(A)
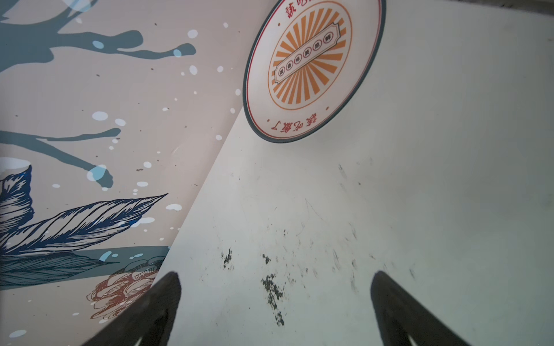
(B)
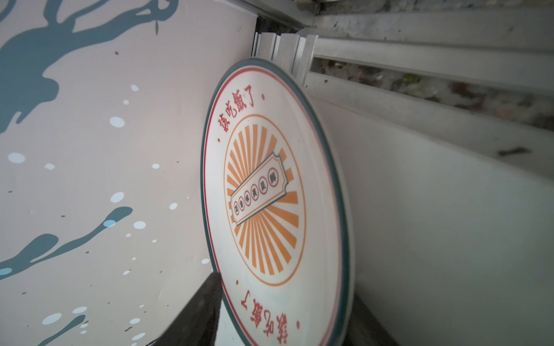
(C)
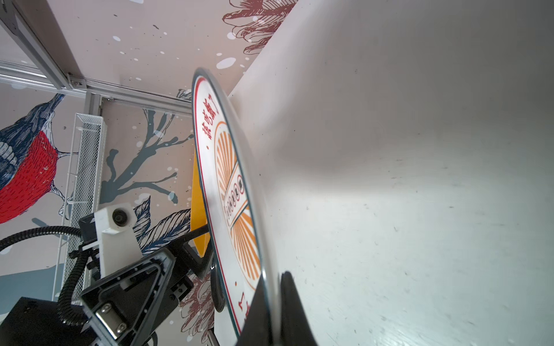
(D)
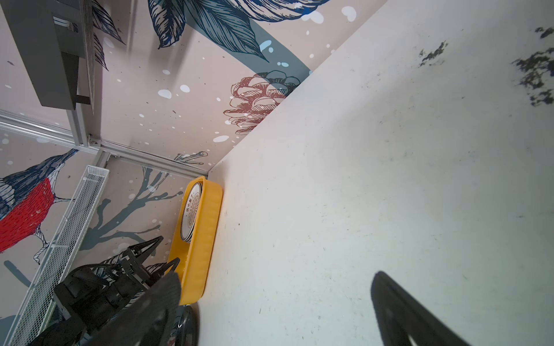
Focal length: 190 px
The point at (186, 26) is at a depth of 0.37 metres.
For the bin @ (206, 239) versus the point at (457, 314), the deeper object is the bin @ (206, 239).
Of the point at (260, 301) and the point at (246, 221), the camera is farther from the point at (246, 221).
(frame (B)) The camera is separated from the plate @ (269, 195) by 0.12 metres.
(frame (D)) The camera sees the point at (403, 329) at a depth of 0.07 metres.
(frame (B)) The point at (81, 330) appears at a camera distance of 0.23 metres.
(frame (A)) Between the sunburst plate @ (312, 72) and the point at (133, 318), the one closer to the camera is the point at (133, 318).
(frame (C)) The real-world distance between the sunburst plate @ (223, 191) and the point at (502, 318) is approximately 0.20 metres.
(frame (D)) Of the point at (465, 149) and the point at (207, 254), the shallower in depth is the point at (465, 149).
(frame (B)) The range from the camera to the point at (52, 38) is 0.12 metres.
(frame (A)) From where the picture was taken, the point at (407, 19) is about 0.16 metres away.
